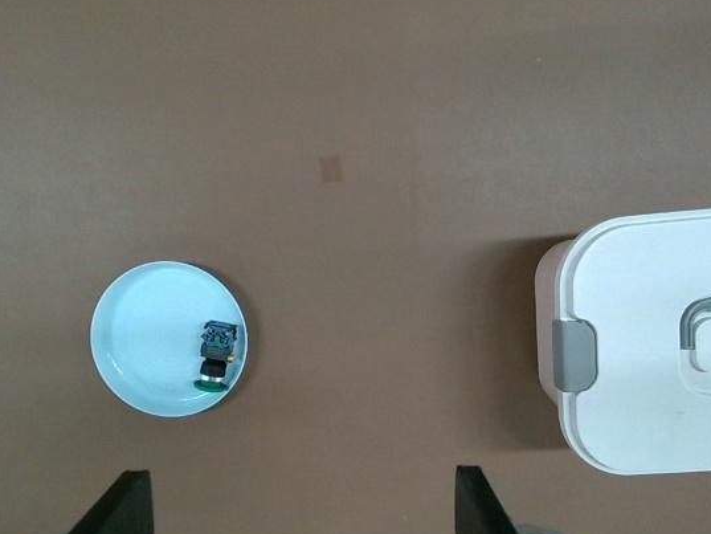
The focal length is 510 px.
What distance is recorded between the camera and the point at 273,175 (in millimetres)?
597

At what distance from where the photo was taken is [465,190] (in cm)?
60.2

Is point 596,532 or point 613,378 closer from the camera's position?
point 613,378

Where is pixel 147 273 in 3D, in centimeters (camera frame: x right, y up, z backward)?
(-24.5, -0.8, -59.6)

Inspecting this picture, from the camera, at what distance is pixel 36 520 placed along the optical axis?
0.616 metres

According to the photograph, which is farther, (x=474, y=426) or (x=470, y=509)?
(x=474, y=426)

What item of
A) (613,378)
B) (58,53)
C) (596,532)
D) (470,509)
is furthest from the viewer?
(596,532)

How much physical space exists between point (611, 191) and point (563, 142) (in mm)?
80

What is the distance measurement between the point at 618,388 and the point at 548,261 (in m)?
0.143

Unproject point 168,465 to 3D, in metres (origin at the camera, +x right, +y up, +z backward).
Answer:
(-0.230, -0.245, -0.615)

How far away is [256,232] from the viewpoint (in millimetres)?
600

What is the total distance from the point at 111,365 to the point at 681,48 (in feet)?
2.473

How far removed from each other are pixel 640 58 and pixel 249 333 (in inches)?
21.63

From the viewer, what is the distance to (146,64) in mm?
586

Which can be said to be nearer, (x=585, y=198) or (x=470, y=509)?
(x=470, y=509)

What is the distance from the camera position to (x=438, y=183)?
0.601 m

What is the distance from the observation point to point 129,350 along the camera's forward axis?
0.602 meters

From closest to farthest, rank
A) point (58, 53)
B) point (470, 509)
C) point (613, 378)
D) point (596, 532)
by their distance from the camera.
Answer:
point (470, 509), point (613, 378), point (58, 53), point (596, 532)

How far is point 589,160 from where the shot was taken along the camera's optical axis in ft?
1.976

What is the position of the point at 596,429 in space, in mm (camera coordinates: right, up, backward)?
(218, -148, -465)

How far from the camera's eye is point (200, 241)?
60.0cm

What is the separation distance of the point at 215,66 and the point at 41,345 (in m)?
0.391

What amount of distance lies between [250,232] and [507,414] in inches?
14.82
